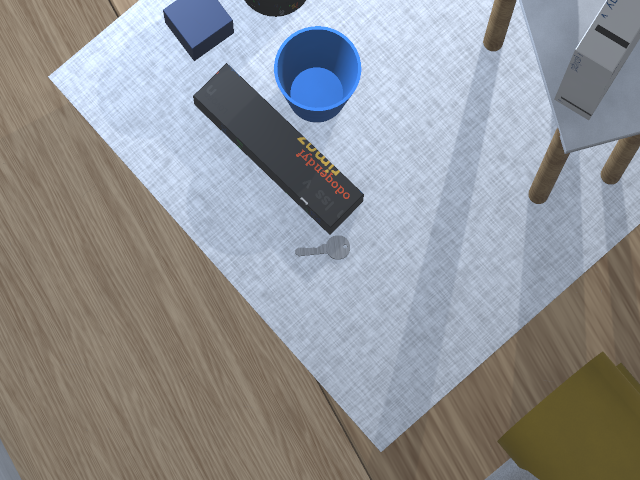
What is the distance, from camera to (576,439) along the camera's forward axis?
1.61 meters

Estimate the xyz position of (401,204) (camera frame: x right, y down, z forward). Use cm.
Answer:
(7.8, -3.4, 242.9)

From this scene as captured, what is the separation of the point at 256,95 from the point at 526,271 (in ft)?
1.00

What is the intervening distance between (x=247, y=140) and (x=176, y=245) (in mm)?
761

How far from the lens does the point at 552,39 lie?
7.125 feet

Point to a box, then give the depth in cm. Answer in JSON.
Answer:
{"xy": [278, 149], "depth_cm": 239.9}

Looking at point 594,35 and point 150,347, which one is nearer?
point 594,35

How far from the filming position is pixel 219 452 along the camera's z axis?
310.1cm

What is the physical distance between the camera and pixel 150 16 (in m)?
2.46

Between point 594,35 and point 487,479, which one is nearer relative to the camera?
point 487,479

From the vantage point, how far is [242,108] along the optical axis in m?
2.41

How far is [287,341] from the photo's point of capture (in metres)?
2.40

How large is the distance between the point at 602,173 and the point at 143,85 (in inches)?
17.59

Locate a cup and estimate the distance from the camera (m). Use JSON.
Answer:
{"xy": [317, 72], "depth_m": 2.448}

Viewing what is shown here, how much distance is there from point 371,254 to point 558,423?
82.1 cm

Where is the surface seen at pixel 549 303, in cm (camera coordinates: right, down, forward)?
(21.7, 6.0, 241.4)

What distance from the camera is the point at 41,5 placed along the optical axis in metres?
3.20

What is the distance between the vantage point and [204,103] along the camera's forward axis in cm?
240.7
